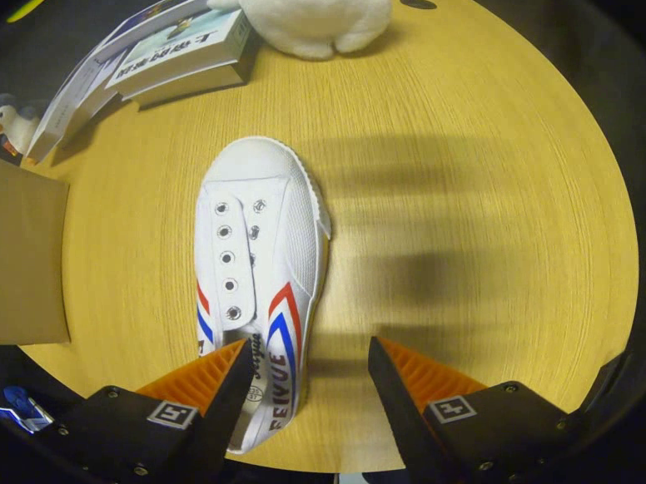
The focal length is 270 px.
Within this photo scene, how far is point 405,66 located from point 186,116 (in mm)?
229

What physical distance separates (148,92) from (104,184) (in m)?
0.14

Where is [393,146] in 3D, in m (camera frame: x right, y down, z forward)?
(0.053, -0.080, 0.186)

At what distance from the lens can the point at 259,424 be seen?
0.432ft

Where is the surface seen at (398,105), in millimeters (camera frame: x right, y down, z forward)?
(62, -126, 189)

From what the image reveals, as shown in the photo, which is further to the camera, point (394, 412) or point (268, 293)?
point (268, 293)

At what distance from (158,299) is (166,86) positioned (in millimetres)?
253

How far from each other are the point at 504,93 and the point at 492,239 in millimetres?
160

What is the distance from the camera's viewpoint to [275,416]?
0.14m

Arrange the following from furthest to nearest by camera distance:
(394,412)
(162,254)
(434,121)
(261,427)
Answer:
(162,254) > (434,121) > (261,427) > (394,412)

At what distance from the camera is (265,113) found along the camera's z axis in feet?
0.70

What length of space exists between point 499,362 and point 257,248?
0.19 m

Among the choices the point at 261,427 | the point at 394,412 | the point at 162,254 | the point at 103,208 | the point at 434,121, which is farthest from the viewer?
the point at 103,208

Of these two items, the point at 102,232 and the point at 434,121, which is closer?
the point at 434,121

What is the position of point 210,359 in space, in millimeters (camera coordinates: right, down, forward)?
(-54, 66, 114)

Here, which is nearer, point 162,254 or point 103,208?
point 162,254

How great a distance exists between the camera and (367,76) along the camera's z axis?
0.20 meters

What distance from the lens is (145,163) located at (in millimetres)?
240

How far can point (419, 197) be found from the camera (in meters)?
0.18

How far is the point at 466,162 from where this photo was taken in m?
0.17

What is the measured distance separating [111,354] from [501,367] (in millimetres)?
394

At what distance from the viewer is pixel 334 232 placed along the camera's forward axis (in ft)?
0.62

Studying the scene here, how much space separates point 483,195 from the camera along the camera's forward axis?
16.9 cm
